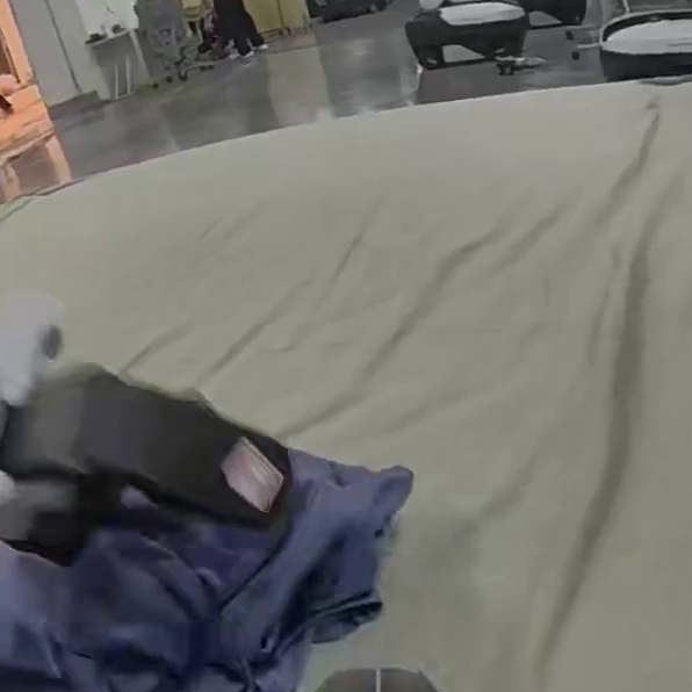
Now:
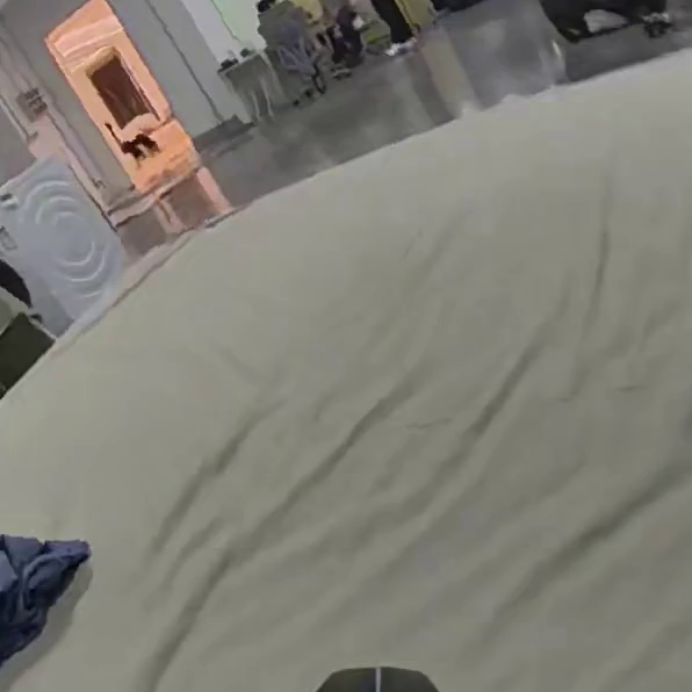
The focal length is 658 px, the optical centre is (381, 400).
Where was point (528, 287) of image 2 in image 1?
[285, 271]
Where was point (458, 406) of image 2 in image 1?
[206, 353]
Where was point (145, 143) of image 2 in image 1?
[1, 104]
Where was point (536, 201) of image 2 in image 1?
[316, 205]
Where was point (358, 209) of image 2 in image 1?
[174, 196]
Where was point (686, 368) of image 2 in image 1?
[379, 337]
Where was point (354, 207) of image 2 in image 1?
[172, 193]
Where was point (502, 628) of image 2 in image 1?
hidden
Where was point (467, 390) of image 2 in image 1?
[216, 342]
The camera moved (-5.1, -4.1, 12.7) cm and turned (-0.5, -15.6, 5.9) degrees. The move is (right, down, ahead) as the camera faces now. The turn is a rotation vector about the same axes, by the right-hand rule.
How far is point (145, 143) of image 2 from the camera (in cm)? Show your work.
In image 1: (1, 104)
Lens distortion: too large to triangulate
Depth by eye ≈ 717.0 cm
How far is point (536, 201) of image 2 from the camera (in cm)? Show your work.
In image 1: (316, 205)
Lens distortion: too large to triangulate
Depth by eye ≈ 64.6 cm
